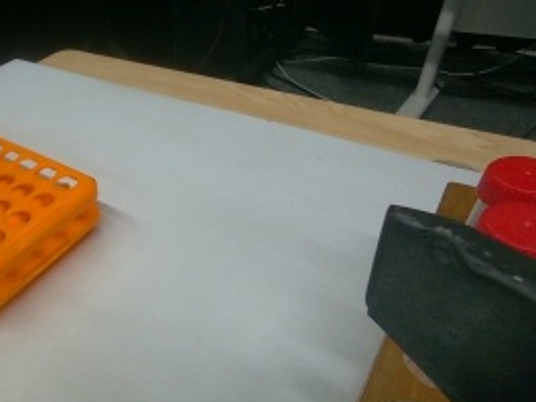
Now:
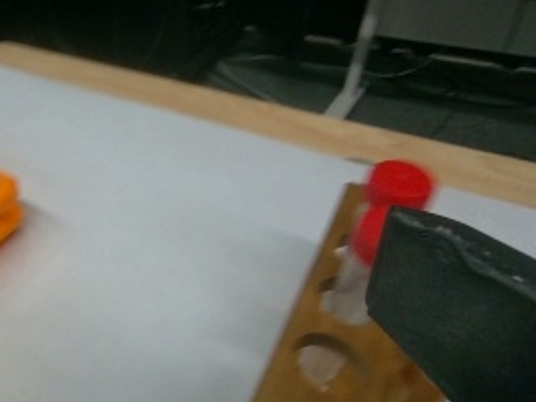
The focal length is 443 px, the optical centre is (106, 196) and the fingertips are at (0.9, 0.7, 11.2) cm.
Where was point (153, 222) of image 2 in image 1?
[229, 223]
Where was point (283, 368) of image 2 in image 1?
[390, 366]
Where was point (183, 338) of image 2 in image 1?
[264, 338]
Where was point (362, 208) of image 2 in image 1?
[478, 205]
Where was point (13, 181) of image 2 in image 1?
[90, 182]
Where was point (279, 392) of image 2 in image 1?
[388, 391]
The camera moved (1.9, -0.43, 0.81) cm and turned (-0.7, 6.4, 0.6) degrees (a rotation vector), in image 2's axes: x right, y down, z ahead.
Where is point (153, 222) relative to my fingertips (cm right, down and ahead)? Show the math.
In image 1: (229, 223)
Lens distortion: small
Corrected for the turn = (229, 223) rotated by (0.7, -6.4, -0.6) degrees = (177, 216)
Shift in x = 177 - 153 = 24 px
Pixels from centre = 177 - 106 = 71 px
Depth = (focal length * move right - pixels from centre * move ahead) / shift = (443 * 1.9 - 71 * 0.81) / 24 = (841.7 - 57.51) / 24 = 784.19 / 24 = 32.7 cm
Right of the camera = (x - centre x) * depth / focal length = (153 - 106) * 32.7 / 443 = 3.5 cm
Down from the camera = (y - centre y) * depth / focal length = (222 - 196) * 32.7 / 443 = 1.9 cm
From the fingertips = (right, down, depth) - fingertips = (3.5, 1.9, 32.7) - (0.9, 0.7, 11.2) = (2.6, 1.2, 21.5) cm
Between the fingers? no
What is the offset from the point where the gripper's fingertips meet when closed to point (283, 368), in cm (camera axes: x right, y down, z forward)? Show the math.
In image 1: (390, 366)
Lens distortion: small
Corrected for the turn = (390, 366) rotated by (0.7, -6.4, -0.6) degrees = (325, 347)
Shift in x = 325 - 283 = 42 px
Pixels from centre = 325 - 106 = 219 px
Depth = (focal length * move right - pixels from centre * move ahead) / shift = (443 * 1.9 - 219 * 0.81) / 42 = (841.7 - 177.39) / 42 = 664.31 / 42 = 15.8 cm
Right of the camera = (x - centre x) * depth / focal length = (283 - 106) * 15.8 / 443 = 6.3 cm
Down from the camera = (y - centre y) * depth / focal length = (368 - 196) * 15.8 / 443 = 6.1 cm
From the fingertips = (right, down, depth) - fingertips = (6.3, 6.1, 15.8) - (0.9, 0.7, 11.2) = (5.4, 5.4, 4.6) cm
Between the fingers? no
